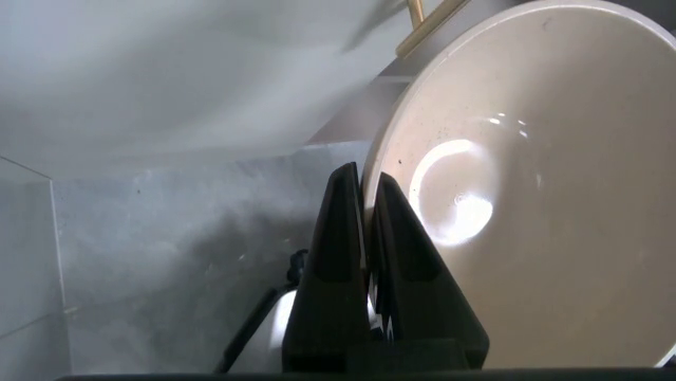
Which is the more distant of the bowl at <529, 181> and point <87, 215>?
Point <87, 215>.
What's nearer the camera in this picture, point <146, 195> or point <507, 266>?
Point <507, 266>.
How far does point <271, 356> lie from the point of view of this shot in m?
0.491 meters.
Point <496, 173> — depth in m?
0.179 meters.
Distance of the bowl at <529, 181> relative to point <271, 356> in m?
0.436 meters.
